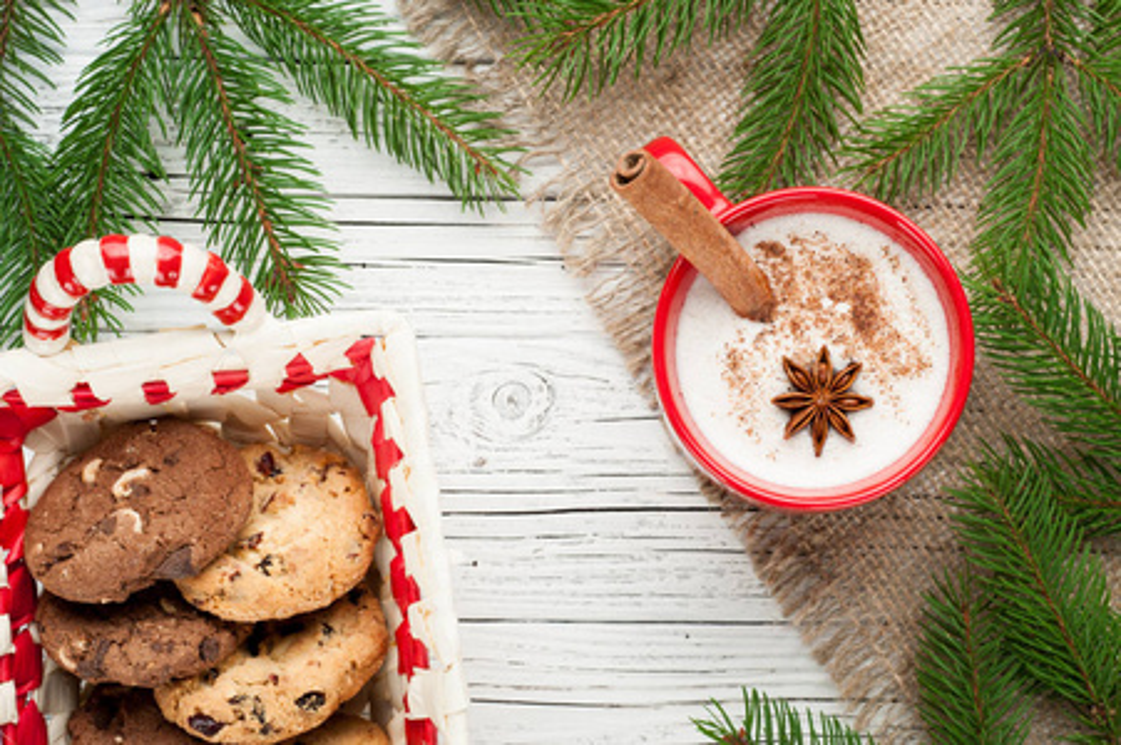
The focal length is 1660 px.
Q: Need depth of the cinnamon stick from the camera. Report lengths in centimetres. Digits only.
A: 44.8
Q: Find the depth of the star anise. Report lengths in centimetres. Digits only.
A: 46.6
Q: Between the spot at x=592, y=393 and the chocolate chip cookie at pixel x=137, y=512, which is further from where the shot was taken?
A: spot at x=592, y=393
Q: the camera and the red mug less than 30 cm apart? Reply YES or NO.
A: NO
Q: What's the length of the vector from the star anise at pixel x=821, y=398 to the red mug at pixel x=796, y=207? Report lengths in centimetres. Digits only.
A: 5.6
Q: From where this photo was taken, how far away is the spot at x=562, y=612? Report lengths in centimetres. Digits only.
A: 51.2
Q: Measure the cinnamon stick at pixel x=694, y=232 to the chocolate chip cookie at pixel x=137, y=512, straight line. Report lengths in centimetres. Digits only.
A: 16.3
